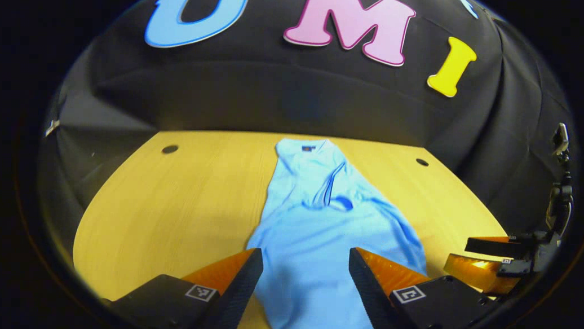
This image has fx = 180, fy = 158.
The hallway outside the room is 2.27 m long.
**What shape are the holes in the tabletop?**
The holes in the tabletop are round.

**Say how far point column 348, row 65 is from the wooden table at column 184, row 200. A rough figure will do. Say it as you would aloud.**
fifty-two centimetres

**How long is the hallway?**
The hallway is 2.27 m long.

**Tell me the distance from the viewpoint to point column 300, row 206. A rough figure will do. Say it as you would aloud.**
thirty centimetres

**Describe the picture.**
A light blue garment lies on a wooden table between two gripper fingers, with colourful letters on a black backdrop behind it.

**I'm trying to figure out if point column 213, row 266 or the wooden table at column 184, row 200 is closer to the camera. Which?**
point column 213, row 266

**What's the depth of point column 245, row 240 in this frame? A rough figure will do. Say it as you would aloud.**
twenty-five centimetres

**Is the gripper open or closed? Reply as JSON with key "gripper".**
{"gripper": "open"}

